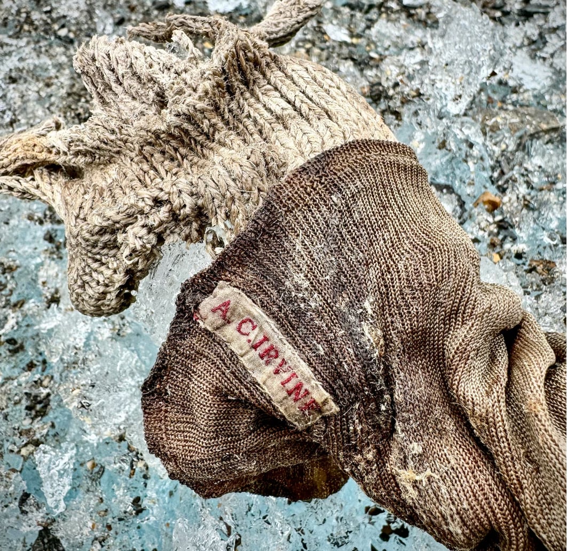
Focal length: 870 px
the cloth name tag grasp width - 13 millimeters
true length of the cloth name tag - 43 millimeters
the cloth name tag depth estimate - 228 millimeters
